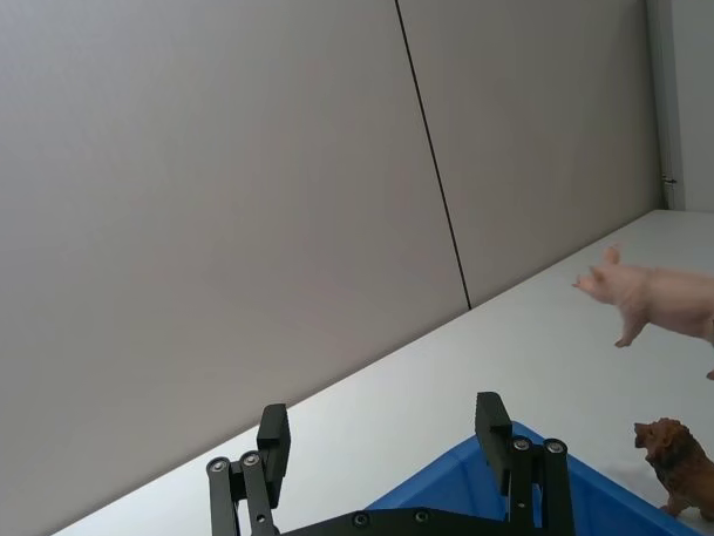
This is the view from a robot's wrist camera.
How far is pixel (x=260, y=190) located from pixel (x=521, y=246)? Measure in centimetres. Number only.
39.6
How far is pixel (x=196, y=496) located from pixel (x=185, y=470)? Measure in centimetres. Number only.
5.0
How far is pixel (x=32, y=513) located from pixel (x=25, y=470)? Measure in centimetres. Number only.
4.3
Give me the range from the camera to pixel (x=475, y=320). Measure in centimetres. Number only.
61.9
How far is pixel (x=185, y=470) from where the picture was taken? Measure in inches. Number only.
18.8
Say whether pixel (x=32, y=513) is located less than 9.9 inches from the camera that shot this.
nope
